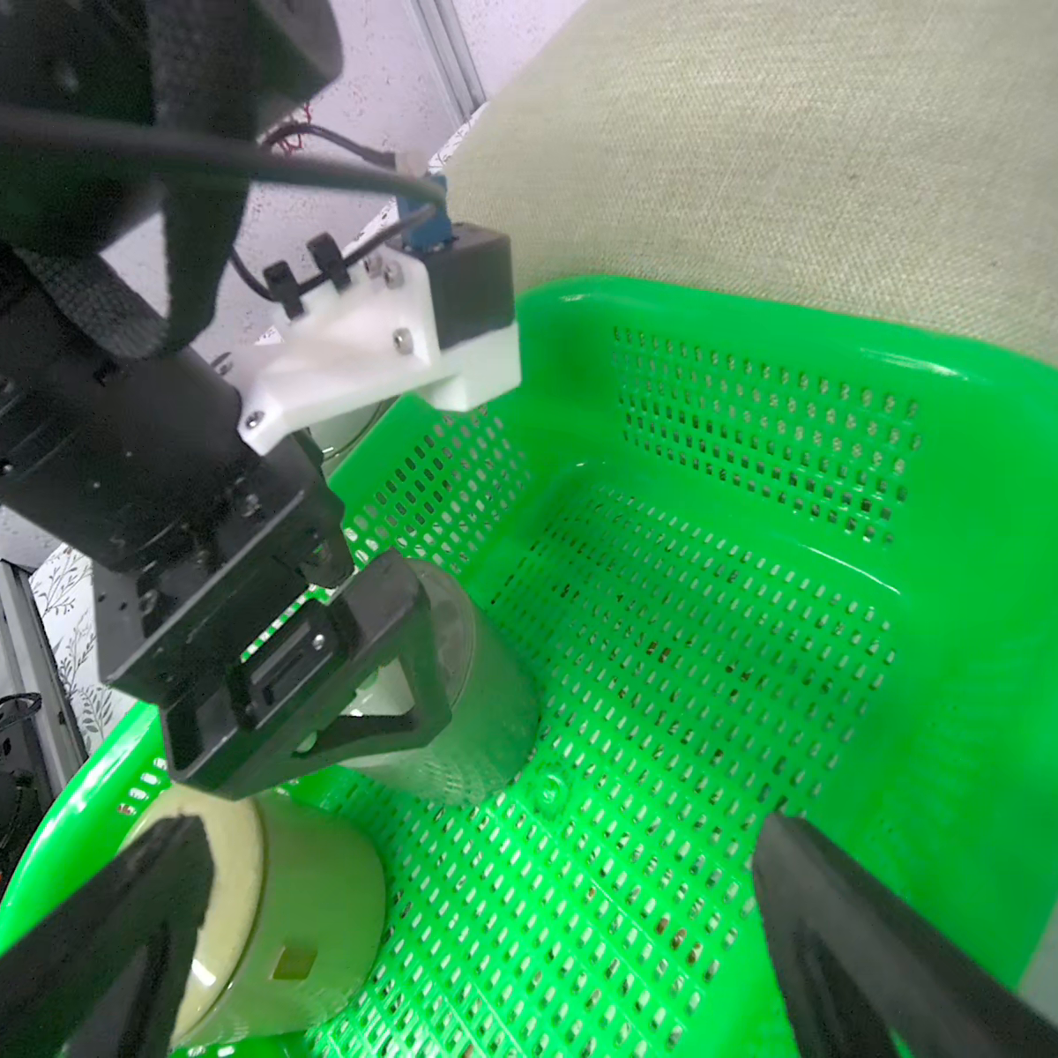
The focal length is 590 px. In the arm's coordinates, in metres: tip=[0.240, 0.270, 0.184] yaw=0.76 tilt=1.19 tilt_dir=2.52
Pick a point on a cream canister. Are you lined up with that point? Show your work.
Cream canister: pixel (301, 908)
Spot straight below the gripper: (683, 956)
Offset right in the picture ≈ -0.124 m
Offset up in the picture ≈ 0.012 m
Picture right, in the arm's axes = (cos(yaw), sin(yaw)) = (cos(0.76), sin(0.76)) = (0.725, 0.689)
Picture up, in the arm's axes = (-sin(yaw), cos(yaw)) = (-0.689, 0.725)
Move = offset right × picture right + offset up × picture up = -0.124 × (0.725, 0.689) + 0.012 × (-0.689, 0.725) = (-0.098, -0.077) m
New position = tip + move = (0.240, 0.270) + (-0.098, -0.077) = (0.142, 0.193) m
Distance to move = √((-0.098)² + (-0.077)²) = 0.125 m
Lined up (within 0.02 m)? 0.125 ≥ 0.02, so no
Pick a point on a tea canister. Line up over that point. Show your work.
Tea canister: pixel (492, 705)
Spot straight below the gripper: (683, 956)
Offset right in the picture ≈ -0.050 m
Offset up in the picture ≈ 0.075 m
Picture right, in the arm's axes = (cos(yaw), sin(yaw)) = (cos(0.76), sin(0.76)) = (0.725, 0.689)
Picture up, in the arm's axes = (-sin(yaw), cos(yaw)) = (-0.689, 0.725)
Move = offset right × picture right + offset up × picture up = -0.050 × (0.725, 0.689) + 0.075 × (-0.689, 0.725) = (-0.088, 0.020) m
New position = tip + move = (0.240, 0.270) + (-0.088, 0.020) = (0.152, 0.290) m
Distance to move = √((-0.088)² + 0.020²) = 0.090 m
Already lined up (within 0.02 m)? 0.090 ≥ 0.02, so no
